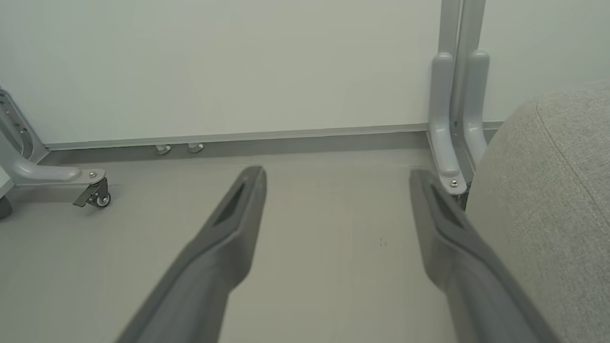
Prompt: I'd like the distance from the camera to the spot at pixel (560, 135). (Unit: millimetres) Answer in JSON.
Response: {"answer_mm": 294}

Prompt: The spot at pixel (164, 122) or the seat located at (589, 200), which one's closer? Answer in JSON.
Response: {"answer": "seat located at (589, 200)"}

Prompt: Not the pixel distance, the real one: how far is the seat located at (589, 200) from the spot at pixel (560, 135) in millimetres? Answer in JSON.
Response: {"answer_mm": 75}

Prompt: Tell me which of the spot at pixel (507, 205) and the spot at pixel (117, 208) is more distant from the lens. Answer in JSON.
Response: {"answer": "spot at pixel (117, 208)"}

